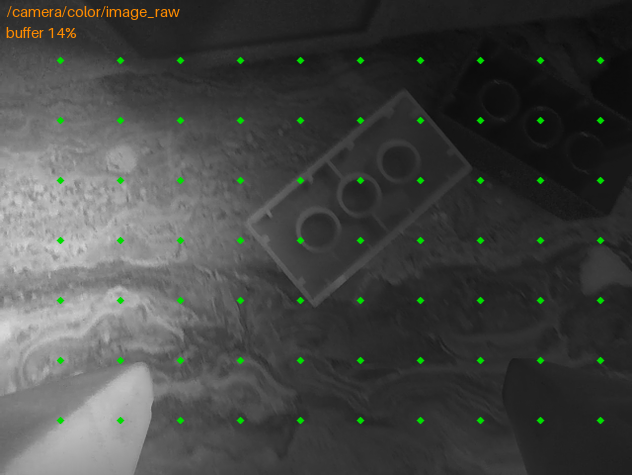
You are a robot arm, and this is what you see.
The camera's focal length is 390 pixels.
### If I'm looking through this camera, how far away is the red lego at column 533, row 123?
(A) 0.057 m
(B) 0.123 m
(B) 0.123 m

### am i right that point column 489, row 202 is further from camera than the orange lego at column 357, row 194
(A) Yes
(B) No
(A) Yes

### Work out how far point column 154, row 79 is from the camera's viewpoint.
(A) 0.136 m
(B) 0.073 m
(A) 0.136 m

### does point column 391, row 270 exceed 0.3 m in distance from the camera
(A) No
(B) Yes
(A) No

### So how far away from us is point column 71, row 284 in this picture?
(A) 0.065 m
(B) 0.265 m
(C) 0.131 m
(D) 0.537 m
(C) 0.131 m

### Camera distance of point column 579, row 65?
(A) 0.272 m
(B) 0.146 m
(B) 0.146 m

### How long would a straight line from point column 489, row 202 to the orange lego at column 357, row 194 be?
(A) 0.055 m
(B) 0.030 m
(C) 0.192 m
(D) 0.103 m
(A) 0.055 m

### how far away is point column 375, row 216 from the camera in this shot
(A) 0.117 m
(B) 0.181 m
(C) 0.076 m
(A) 0.117 m

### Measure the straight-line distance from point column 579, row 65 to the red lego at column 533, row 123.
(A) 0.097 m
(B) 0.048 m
(B) 0.048 m

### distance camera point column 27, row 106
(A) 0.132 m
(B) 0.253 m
(A) 0.132 m

